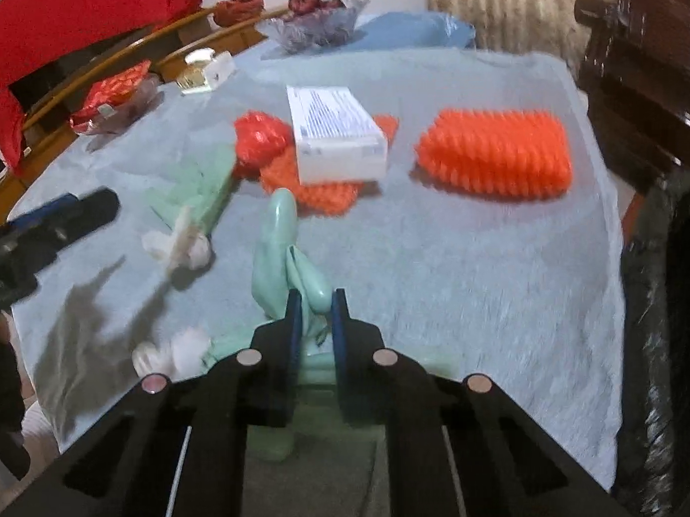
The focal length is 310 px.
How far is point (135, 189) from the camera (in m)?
0.336
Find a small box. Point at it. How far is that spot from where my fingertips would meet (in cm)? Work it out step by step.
Where the fingertips would meet: at (318, 309), depth ≈ 12.9 cm
Small box: at (341, 144), depth ≈ 17.7 cm
Forward = object depth - fingertip depth = 17.7 - 12.9 = 4.8 cm
Right of the fingertips ≈ 1.4 cm
Down from the fingertips ≈ -8.4 cm
Straight-line distance = √(forward² + right² + down²) = √(4.8² + 1.4² + (-8.4)²) = 9.8 cm
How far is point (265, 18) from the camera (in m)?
1.158
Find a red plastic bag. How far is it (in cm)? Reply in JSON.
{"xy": [264, 137], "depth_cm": 24.7}
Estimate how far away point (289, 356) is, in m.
0.082
